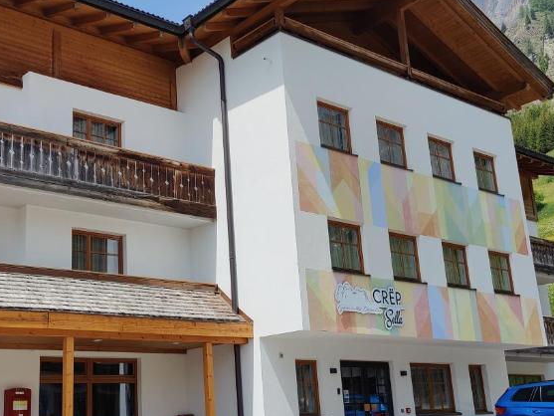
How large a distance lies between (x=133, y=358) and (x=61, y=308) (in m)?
4.06

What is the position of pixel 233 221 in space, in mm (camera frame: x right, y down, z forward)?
(-1021, 312, 17674)

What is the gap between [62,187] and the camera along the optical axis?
50.2ft

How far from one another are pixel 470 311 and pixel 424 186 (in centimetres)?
337

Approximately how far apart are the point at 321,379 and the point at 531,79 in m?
12.3

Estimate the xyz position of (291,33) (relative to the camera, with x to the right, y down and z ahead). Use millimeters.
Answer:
(326, -4009, 17720)

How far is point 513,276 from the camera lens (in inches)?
866

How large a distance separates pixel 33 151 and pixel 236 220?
195 inches

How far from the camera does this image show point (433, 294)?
19.0 meters

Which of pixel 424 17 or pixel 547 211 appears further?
pixel 547 211

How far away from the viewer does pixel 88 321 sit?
13.4 meters

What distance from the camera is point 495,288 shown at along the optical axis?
21450 millimetres

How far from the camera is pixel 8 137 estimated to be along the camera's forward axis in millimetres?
14758

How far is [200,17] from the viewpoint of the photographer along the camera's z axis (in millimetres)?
18100

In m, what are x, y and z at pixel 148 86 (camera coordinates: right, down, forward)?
(-3.27, -3.11, 19.28)

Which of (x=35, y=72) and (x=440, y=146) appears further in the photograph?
(x=440, y=146)

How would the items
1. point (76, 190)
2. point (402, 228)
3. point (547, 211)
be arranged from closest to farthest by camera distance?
point (76, 190), point (402, 228), point (547, 211)

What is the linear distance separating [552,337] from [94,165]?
53.1 feet

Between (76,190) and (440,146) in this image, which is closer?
(76,190)

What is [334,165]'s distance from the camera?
17.7 m

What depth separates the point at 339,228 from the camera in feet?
57.7

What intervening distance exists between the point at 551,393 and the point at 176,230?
905 cm

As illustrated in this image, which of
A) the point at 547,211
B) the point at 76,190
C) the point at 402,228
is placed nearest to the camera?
the point at 76,190
